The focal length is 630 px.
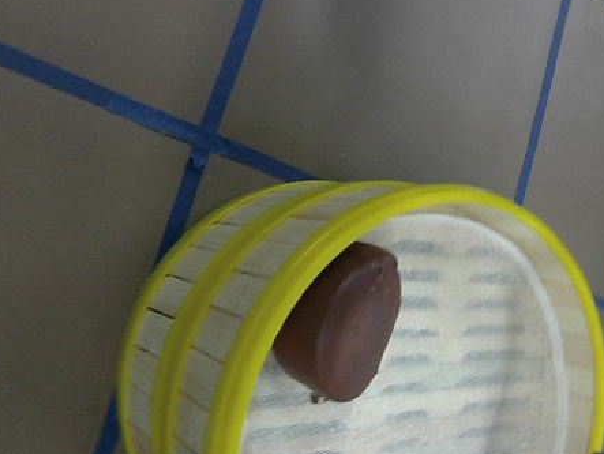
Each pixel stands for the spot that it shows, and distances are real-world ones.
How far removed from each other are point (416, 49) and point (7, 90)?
24.2 cm

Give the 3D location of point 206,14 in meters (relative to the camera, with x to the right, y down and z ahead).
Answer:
(-0.050, -0.111, 0.337)

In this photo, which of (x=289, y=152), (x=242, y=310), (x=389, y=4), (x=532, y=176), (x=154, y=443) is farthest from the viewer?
(x=532, y=176)

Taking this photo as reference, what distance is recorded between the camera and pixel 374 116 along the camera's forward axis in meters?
0.39

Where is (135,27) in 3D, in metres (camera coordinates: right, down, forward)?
(-0.082, -0.098, 0.319)

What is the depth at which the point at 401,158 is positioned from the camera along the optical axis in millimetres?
405

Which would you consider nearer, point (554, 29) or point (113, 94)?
point (113, 94)

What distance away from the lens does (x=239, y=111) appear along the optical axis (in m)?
0.35

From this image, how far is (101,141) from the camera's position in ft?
1.03

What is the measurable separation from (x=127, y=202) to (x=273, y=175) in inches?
3.24

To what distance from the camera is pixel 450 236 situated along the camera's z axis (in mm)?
310

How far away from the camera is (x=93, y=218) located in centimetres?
31.2

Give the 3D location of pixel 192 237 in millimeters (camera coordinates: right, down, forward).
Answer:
(-55, 6, 321)

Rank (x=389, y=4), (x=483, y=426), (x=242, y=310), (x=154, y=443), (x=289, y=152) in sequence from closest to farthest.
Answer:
(x=242, y=310) → (x=154, y=443) → (x=483, y=426) → (x=289, y=152) → (x=389, y=4)

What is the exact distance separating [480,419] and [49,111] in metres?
0.26

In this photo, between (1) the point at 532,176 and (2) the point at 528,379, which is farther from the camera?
(1) the point at 532,176

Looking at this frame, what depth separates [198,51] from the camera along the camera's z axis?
0.34 m

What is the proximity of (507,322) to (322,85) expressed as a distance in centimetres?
17.2

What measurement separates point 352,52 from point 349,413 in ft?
0.70

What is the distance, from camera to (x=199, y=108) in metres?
0.34

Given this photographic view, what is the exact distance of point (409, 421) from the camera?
306 mm

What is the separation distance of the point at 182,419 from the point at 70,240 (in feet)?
0.36

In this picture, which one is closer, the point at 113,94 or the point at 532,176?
the point at 113,94
